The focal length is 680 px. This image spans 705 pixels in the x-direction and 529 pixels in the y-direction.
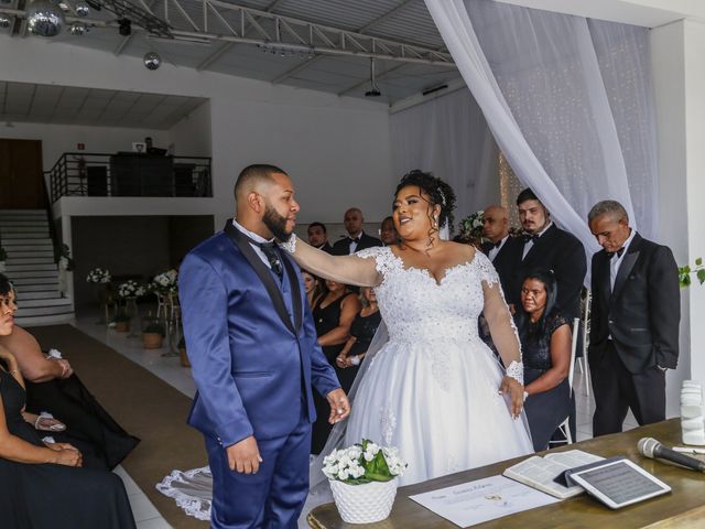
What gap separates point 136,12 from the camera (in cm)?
858

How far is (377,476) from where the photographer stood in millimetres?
1813

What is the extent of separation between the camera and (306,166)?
15953 mm

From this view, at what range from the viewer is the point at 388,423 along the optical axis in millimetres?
2744

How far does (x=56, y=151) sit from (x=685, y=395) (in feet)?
61.1

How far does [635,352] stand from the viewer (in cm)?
354

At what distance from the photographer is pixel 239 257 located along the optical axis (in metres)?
2.28

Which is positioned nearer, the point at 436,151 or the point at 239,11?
the point at 239,11

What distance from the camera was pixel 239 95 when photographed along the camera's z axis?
1537cm

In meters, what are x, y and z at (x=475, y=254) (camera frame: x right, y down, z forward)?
(0.53, -0.05, 2.93)

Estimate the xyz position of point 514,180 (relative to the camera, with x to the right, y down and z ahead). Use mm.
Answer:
(2925, -1517, 12203)

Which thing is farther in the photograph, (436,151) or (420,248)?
(436,151)

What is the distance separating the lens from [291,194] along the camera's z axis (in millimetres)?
2357

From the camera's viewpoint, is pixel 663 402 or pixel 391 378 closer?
pixel 391 378

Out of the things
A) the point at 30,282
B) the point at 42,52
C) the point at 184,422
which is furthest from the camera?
the point at 30,282

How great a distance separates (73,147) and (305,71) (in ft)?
25.0

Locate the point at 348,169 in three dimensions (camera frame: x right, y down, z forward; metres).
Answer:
(-0.09, -2.30, 16.39)

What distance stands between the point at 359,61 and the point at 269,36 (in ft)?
7.14

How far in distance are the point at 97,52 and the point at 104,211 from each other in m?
3.34

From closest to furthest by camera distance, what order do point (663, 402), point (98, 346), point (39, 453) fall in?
point (39, 453) → point (663, 402) → point (98, 346)

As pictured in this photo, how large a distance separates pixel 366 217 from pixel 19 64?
808 cm

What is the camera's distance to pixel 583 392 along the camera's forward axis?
21.2 feet

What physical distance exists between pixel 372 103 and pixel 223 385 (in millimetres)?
14978
